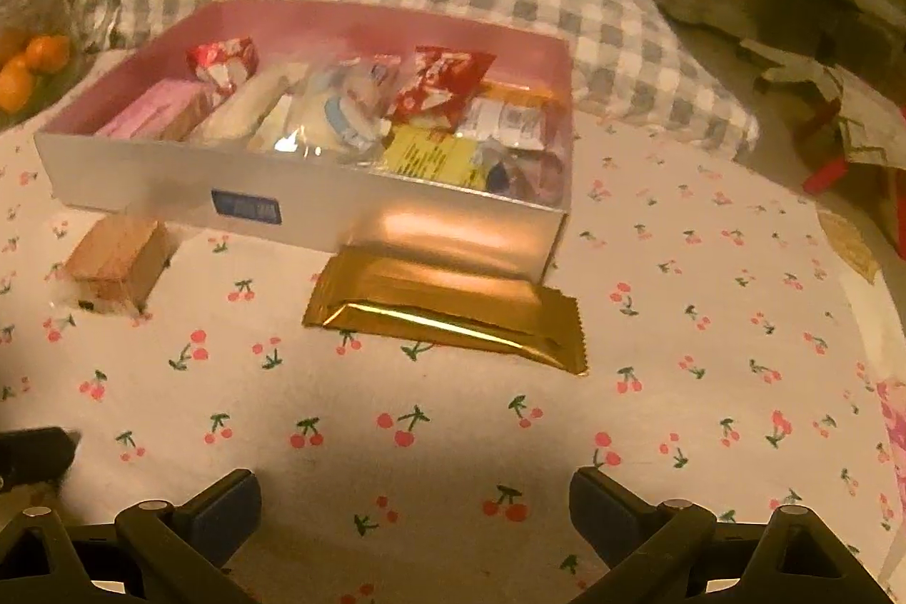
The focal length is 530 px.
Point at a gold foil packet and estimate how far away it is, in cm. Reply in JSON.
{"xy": [451, 312], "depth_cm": 19.1}
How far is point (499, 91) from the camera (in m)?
0.30
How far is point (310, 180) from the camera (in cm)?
19.3
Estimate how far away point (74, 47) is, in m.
0.32
